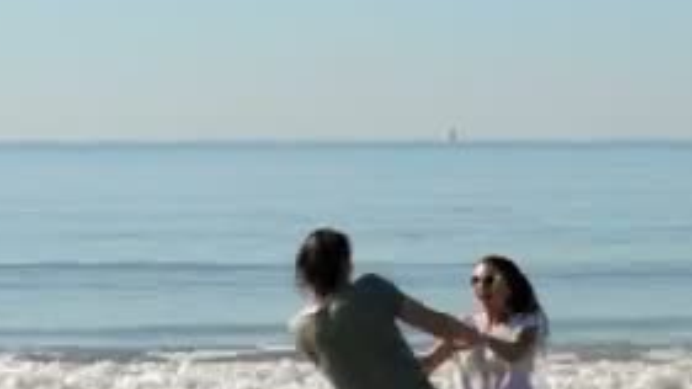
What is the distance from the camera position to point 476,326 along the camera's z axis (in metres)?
9.59

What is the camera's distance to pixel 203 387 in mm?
18171

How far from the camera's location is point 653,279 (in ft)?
118

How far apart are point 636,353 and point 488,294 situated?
13816 millimetres

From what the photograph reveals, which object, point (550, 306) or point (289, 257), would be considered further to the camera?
point (289, 257)

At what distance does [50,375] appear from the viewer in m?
18.6

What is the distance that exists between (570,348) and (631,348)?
2.63ft

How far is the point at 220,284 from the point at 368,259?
689cm

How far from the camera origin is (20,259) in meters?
42.4

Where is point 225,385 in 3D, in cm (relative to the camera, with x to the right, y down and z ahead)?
(-117, 185, 1816)

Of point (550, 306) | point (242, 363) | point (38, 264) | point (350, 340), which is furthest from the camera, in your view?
point (38, 264)

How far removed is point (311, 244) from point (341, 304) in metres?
0.32

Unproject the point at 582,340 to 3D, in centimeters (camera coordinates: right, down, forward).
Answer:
(322, 200, 2534)

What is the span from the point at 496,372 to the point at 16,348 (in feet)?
53.7

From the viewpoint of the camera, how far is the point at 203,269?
39.4m

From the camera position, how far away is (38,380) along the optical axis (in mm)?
18309

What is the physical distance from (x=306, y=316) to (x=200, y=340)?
17.1 meters

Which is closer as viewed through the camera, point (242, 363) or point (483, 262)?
point (483, 262)

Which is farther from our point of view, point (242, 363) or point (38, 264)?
point (38, 264)

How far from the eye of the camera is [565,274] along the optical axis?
37.4 metres

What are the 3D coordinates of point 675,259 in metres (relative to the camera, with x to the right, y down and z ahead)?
(7.19, 1.42, 40.48)

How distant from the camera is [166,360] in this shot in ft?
73.8

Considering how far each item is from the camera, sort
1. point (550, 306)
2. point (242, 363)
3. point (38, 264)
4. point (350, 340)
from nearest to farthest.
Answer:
point (350, 340) < point (242, 363) < point (550, 306) < point (38, 264)
